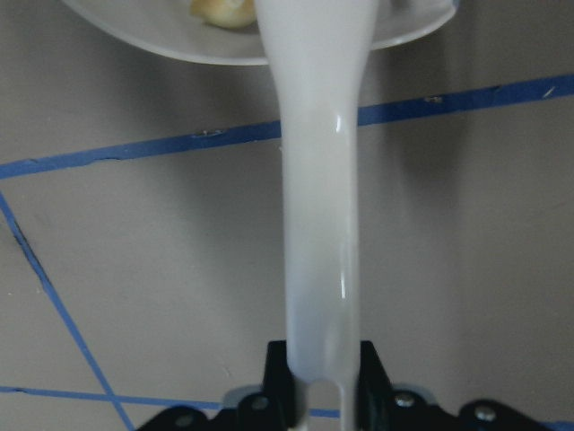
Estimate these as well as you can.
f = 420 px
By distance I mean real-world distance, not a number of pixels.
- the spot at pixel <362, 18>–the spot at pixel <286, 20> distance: 24 millimeters
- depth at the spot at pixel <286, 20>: 126 millimeters
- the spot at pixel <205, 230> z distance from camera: 277 millimeters
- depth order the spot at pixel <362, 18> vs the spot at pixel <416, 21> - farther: the spot at pixel <416, 21>
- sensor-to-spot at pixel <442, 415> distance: 111 millimeters
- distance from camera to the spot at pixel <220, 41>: 203 millimeters
